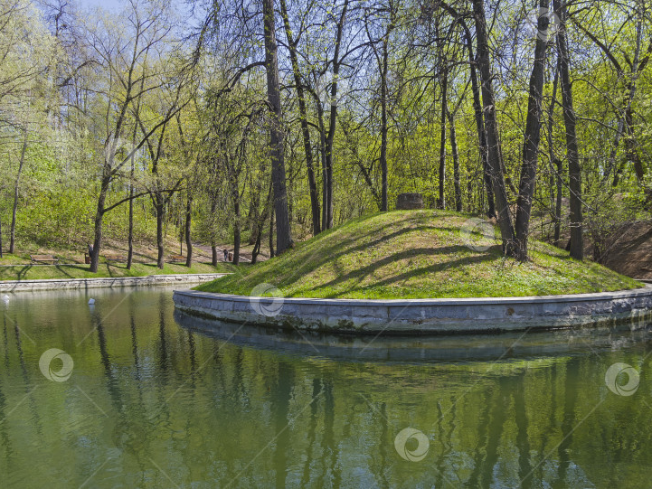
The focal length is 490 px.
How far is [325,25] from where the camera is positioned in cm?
1605

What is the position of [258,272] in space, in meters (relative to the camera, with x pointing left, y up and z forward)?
(2.12, -0.87, 15.10)

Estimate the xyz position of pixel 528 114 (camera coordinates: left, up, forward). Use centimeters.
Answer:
(-557, 358, 1344)

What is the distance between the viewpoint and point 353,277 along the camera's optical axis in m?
12.9

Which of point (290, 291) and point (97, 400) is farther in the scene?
point (290, 291)

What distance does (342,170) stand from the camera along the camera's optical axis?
83.1 feet

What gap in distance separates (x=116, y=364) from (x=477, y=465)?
6.57m

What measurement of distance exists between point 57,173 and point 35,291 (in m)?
11.6

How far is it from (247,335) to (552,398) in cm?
705

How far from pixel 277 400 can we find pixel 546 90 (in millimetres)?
19092

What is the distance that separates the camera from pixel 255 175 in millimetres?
17368

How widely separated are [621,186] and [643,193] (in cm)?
76

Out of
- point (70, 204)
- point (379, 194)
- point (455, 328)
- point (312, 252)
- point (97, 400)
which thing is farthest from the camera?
point (70, 204)

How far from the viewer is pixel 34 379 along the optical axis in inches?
302

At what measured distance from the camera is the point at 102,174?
2769 cm

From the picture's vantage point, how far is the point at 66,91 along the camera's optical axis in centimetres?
3923

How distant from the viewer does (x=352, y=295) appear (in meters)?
12.0

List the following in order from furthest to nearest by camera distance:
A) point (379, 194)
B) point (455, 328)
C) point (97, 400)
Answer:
point (379, 194) → point (455, 328) → point (97, 400)

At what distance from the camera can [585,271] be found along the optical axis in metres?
13.5

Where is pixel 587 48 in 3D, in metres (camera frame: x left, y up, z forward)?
(-6.41, 4.82, 12.03)

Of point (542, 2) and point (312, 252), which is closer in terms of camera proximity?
point (542, 2)

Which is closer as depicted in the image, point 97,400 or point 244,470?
point 244,470

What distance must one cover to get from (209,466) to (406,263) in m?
9.45
